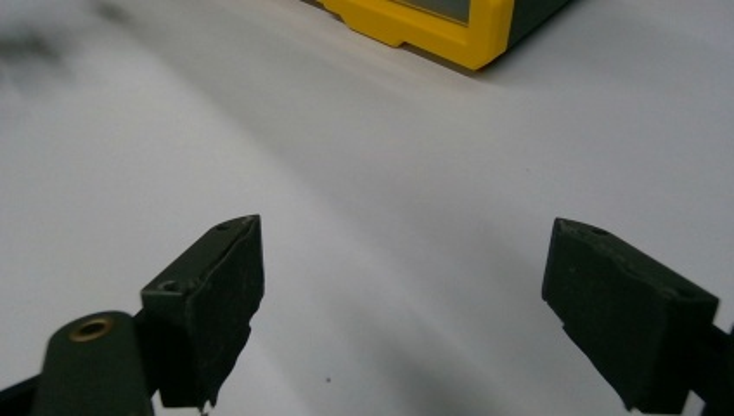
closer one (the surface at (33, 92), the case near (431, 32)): case near (431, 32)
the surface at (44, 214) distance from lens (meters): 0.216
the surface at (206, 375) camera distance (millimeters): 69
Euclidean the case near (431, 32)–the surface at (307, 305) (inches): 7.0
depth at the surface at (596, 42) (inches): 9.4
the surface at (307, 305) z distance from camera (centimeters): 16.0
